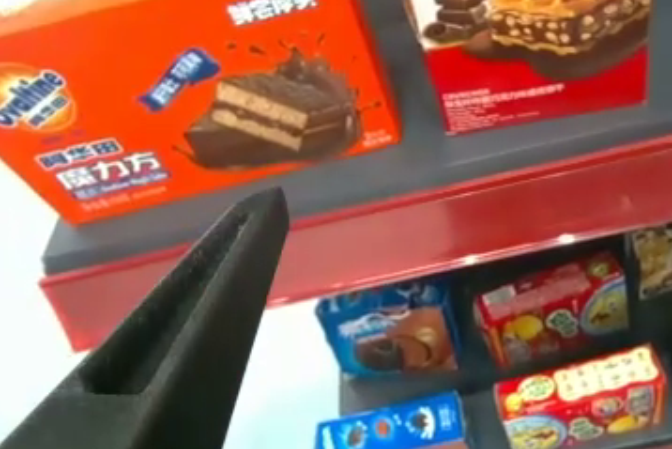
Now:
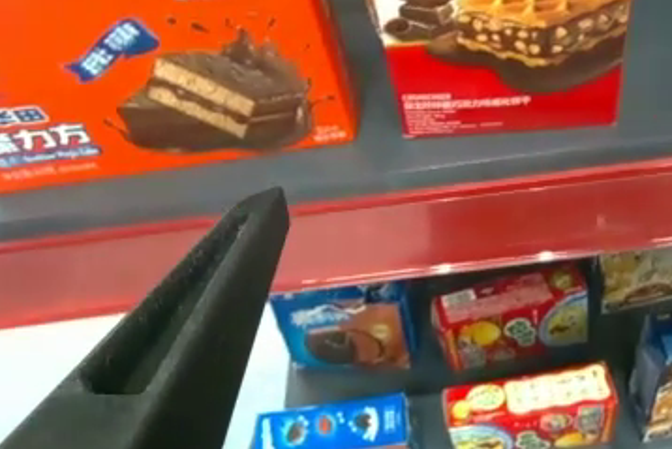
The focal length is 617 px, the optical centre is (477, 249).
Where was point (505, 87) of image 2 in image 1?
[540, 77]
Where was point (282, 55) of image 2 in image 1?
[331, 68]
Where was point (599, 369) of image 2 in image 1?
[644, 350]
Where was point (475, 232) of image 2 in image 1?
[522, 216]
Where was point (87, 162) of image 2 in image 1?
[157, 187]
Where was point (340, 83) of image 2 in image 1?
[385, 89]
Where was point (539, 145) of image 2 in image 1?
[575, 129]
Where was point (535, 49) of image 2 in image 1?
[565, 38]
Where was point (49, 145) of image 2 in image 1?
[123, 174]
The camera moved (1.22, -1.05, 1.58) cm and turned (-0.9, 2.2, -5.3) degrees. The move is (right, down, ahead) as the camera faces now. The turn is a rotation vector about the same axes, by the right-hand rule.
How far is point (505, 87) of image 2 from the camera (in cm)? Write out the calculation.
In image 1: (540, 77)
Lens distortion: small
Corrected for the turn = (540, 77) rotated by (0.9, -2.2, 5.3) degrees = (532, 73)
Shift in x = 532 - 505 = 27 px
Pixels from centre = 532 - 477 = 55 px
Depth = (focal length * move right - pixels from centre * move ahead) / shift = (617 * 1.22 - 55 * 1.58) / 27 = (752.74 - 86.9) / 27 = 665.84 / 27 = 24.7 cm
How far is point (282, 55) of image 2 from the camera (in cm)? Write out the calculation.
In image 1: (331, 68)
Lens distortion: small
Corrected for the turn = (331, 68) rotated by (0.9, -2.2, 5.3) degrees = (323, 42)
Shift in x = 323 - 282 = 41 px
Pixels from centre = 323 - 477 = -154 px
Depth = (focal length * move right - pixels from centre * move ahead) / shift = (617 * 1.22 - (-154) * 1.58) / 41 = (752.74 - (-243.32)) / 41 = 996.06 / 41 = 24.3 cm
